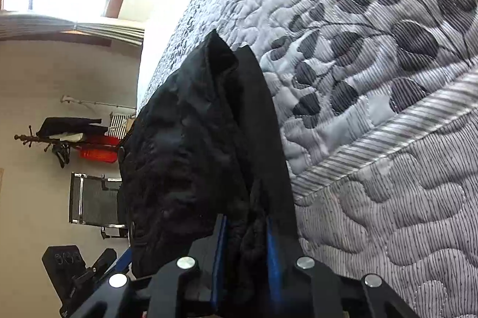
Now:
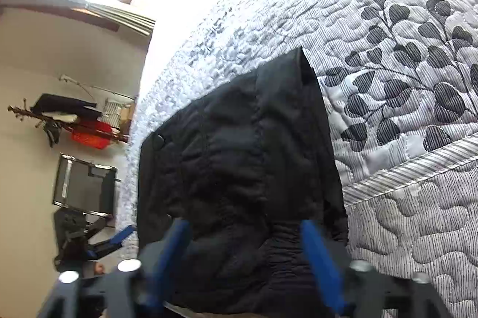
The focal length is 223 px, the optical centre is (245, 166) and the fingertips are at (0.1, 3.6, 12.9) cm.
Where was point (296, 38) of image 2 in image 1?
[244, 18]
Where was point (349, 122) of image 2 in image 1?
[298, 95]
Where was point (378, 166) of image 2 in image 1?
[337, 142]
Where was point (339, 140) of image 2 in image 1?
[292, 118]
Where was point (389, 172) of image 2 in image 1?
[351, 147]
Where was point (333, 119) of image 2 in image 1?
[282, 95]
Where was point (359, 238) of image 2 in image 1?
[321, 233]
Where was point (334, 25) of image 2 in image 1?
out of view
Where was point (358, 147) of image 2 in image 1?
[312, 122]
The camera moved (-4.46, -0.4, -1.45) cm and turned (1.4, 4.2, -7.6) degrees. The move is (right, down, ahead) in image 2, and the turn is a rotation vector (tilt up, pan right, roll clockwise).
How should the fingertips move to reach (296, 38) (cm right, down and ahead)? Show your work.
Match in image 1: (244, 18)
Lens distortion: too large to triangulate
Depth by eye ≈ 18.5 cm
Right of the camera ≈ 4.8 cm
Down from the camera ≈ -12.3 cm
Offset = (right, down, depth) - fingertips = (4.8, -12.3, 18.5) - (0.1, 3.6, 12.9) = (4.7, -15.9, 5.6) cm
Between the fingers? no
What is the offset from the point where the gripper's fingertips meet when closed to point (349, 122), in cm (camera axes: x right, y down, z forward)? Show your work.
Match in image 1: (298, 95)
Lens distortion: too large to triangulate
Depth by eye ≈ 13.7 cm
Right of the camera ≈ 7.0 cm
Down from the camera ≈ -3.0 cm
Offset = (right, down, depth) - fingertips = (7.0, -3.0, 13.7) - (0.1, 3.6, 12.9) = (6.9, -6.6, 0.8) cm
Between the fingers? no
